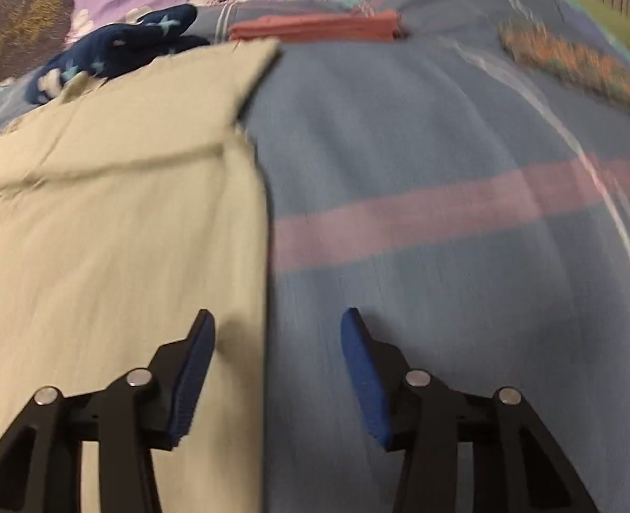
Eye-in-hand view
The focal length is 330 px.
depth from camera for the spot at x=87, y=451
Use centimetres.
8.9 cm
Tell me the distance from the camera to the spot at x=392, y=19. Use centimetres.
27.8 cm
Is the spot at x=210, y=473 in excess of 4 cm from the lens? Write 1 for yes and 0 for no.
1
